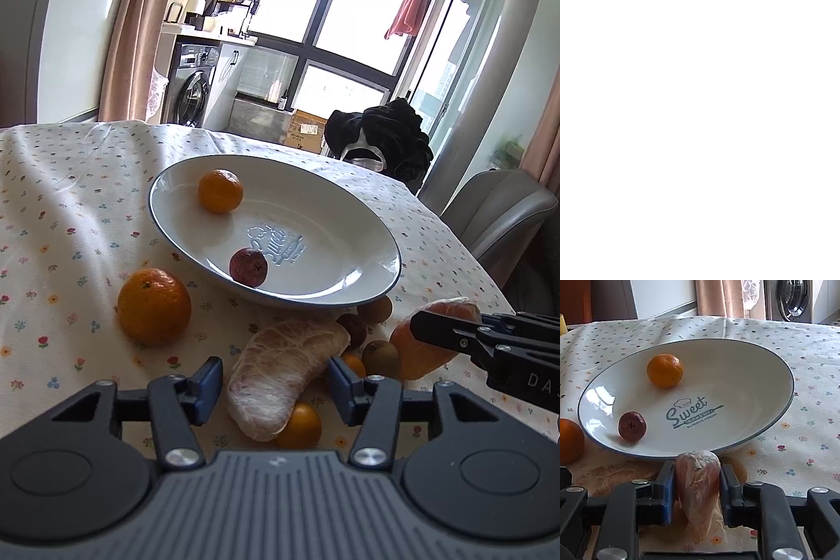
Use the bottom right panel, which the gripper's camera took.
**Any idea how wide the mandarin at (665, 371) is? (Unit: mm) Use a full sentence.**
The real-world width of the mandarin at (665, 371) is close to 42 mm.

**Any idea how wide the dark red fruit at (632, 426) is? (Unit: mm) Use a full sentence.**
The real-world width of the dark red fruit at (632, 426) is close to 27 mm.

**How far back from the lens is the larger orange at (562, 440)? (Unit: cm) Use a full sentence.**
In camera coordinates, the larger orange at (562, 440) has a depth of 25.0 cm.

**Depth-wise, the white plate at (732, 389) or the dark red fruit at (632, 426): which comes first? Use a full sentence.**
Between the white plate at (732, 389) and the dark red fruit at (632, 426), the one closer to the camera is the dark red fruit.

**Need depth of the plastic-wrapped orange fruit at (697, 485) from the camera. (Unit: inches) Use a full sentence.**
From the viewpoint of this photo, the plastic-wrapped orange fruit at (697, 485) is 4.7 in away.

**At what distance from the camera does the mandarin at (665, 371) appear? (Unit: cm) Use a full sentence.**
The camera is separated from the mandarin at (665, 371) by 33.0 cm.

